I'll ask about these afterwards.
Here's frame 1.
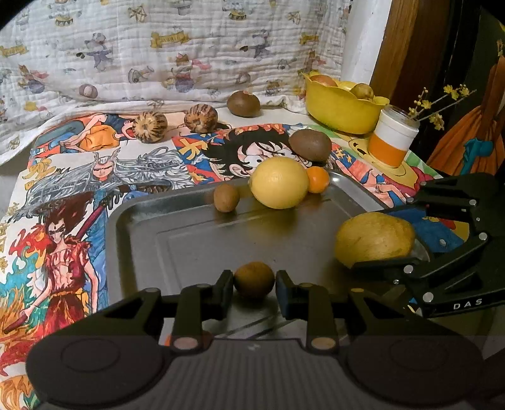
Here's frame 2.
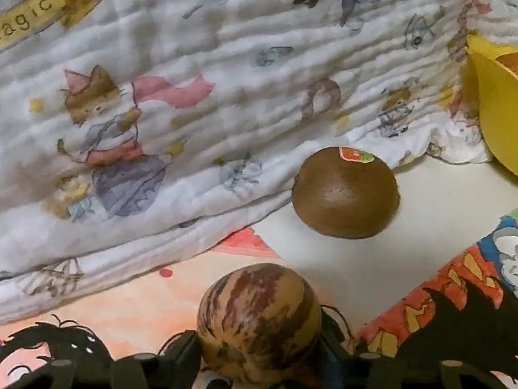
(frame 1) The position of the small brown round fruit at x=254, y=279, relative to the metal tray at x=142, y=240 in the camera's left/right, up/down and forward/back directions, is 0.099 meters to the right, 0.021 meters down and 0.041 meters back.
